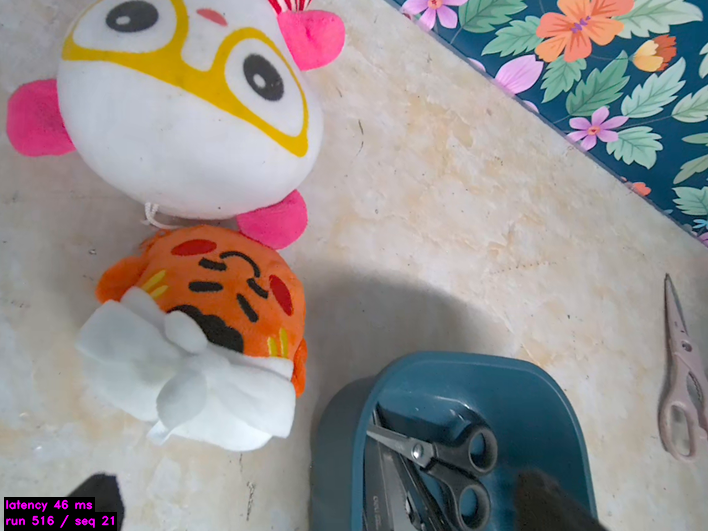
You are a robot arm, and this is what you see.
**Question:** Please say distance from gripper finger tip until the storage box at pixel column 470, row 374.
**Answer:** about 17.0 centimeters

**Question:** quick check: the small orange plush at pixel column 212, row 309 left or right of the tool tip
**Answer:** left

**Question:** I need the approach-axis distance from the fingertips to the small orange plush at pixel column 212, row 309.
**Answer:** about 8.3 centimeters

